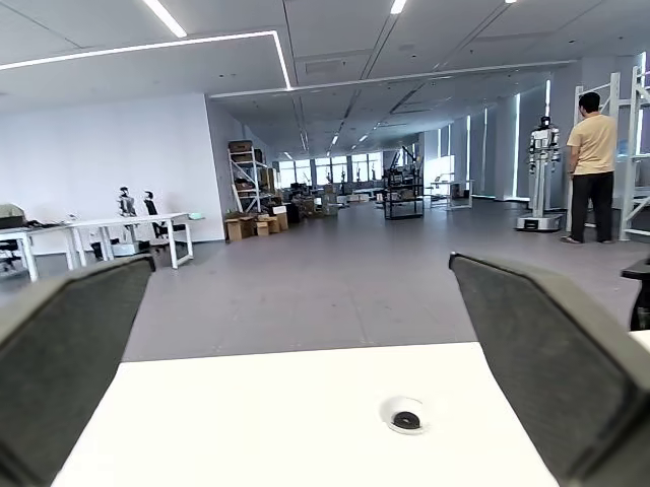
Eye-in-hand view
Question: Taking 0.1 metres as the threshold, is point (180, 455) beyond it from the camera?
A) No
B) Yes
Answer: B)

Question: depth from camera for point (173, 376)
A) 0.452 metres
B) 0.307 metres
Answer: A)

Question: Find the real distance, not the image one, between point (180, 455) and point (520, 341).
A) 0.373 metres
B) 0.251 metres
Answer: A)

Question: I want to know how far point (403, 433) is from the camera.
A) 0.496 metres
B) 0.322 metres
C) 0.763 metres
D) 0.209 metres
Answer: B)

